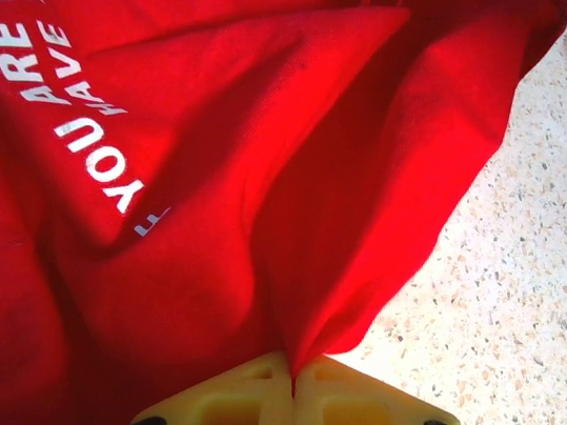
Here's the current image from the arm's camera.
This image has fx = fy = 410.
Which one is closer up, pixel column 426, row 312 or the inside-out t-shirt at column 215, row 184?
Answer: the inside-out t-shirt at column 215, row 184
